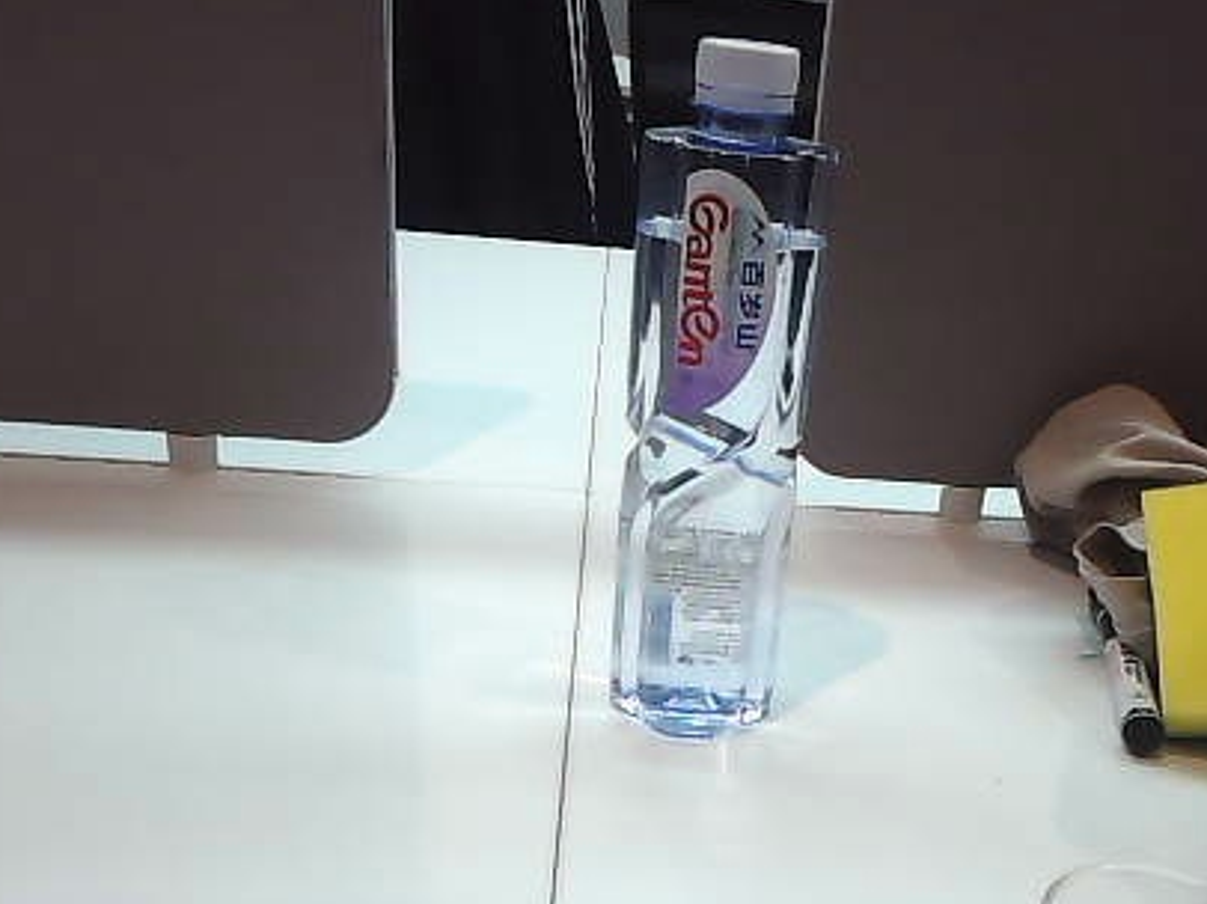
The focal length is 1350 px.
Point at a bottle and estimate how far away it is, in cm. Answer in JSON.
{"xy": [726, 185], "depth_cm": 40.9}
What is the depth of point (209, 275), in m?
0.638
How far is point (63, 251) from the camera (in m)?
0.626
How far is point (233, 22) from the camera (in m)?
0.592
